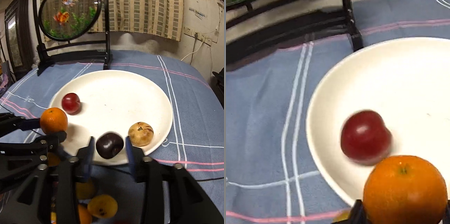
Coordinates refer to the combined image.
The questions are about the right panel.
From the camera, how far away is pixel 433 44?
10.13 inches

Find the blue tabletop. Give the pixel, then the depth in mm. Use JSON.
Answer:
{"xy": [230, 145], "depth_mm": 247}

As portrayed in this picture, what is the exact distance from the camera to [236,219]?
0.163 m

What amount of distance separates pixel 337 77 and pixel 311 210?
14.0cm

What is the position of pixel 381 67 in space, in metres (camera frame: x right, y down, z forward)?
(0.051, -0.055, 0.255)

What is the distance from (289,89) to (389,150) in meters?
0.173

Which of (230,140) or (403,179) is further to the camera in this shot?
(230,140)

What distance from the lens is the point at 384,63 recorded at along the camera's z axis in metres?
0.257

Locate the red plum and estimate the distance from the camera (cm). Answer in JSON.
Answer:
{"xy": [365, 137], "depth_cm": 15.6}

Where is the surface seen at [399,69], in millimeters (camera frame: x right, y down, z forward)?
(73, -53, 252)

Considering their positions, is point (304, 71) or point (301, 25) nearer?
point (304, 71)

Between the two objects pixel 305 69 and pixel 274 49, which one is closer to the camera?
pixel 305 69

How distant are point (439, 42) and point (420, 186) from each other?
232 millimetres

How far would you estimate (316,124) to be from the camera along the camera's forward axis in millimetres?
191

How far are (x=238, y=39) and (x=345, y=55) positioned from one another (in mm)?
220

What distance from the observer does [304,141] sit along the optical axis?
21.7 cm

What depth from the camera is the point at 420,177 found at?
0.091 metres

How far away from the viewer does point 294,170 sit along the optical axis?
196 mm

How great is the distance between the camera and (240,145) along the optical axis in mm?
242
